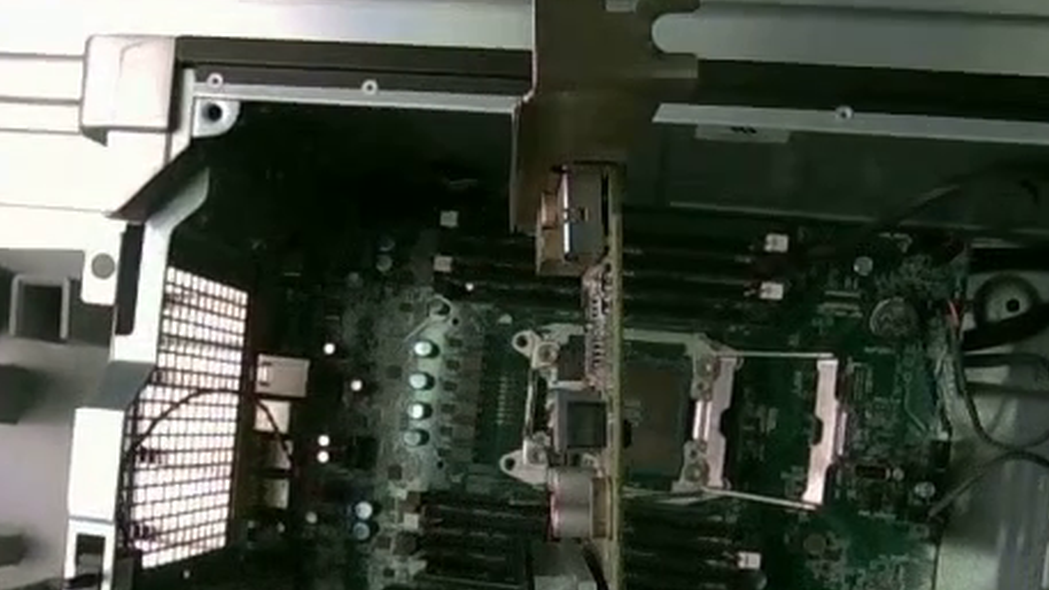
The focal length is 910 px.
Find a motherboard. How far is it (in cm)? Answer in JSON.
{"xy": [781, 478], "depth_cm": 39.8}
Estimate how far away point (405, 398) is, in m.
0.42
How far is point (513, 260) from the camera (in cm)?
41.0
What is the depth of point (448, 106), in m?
0.27
